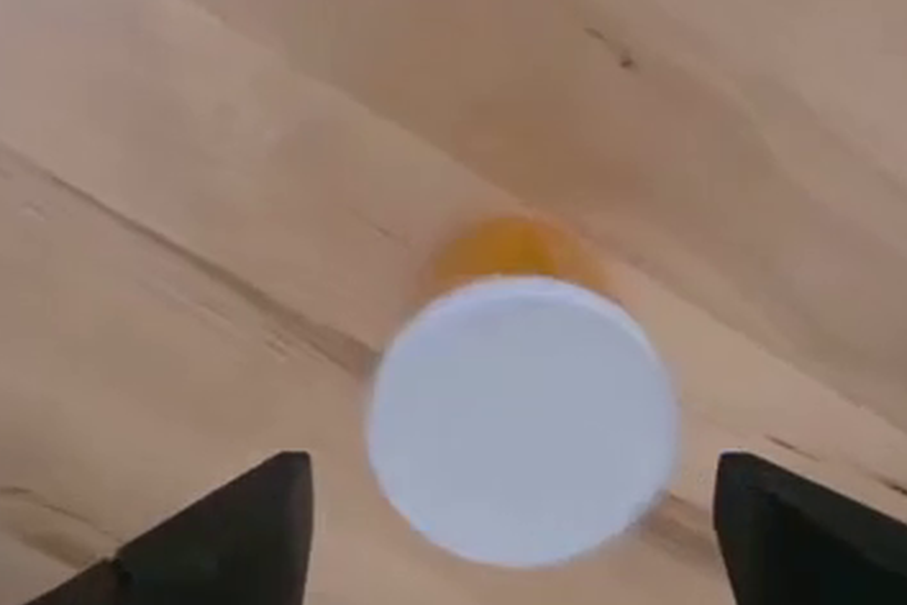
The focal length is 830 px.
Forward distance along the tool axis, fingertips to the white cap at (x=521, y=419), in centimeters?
1.3
